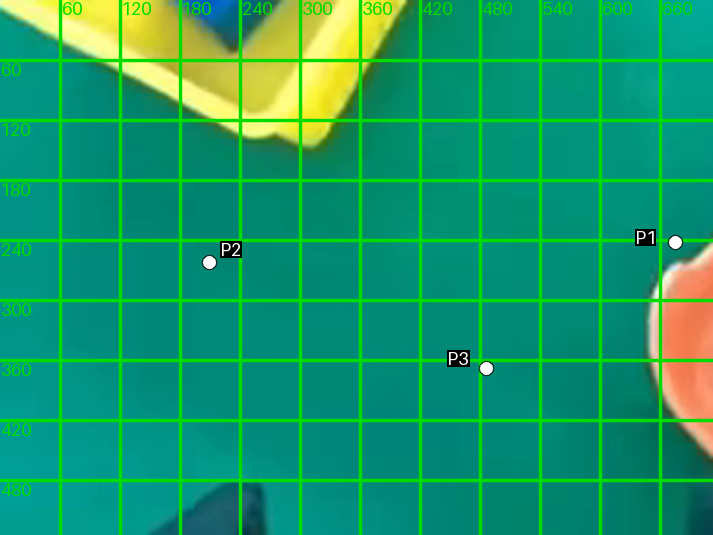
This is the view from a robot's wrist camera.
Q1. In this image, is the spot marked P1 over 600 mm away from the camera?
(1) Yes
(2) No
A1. 2

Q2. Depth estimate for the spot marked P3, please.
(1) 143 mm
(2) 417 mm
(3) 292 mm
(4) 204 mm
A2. 3

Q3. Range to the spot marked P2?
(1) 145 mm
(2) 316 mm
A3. 2

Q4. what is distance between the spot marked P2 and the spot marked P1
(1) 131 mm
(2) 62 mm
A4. 1

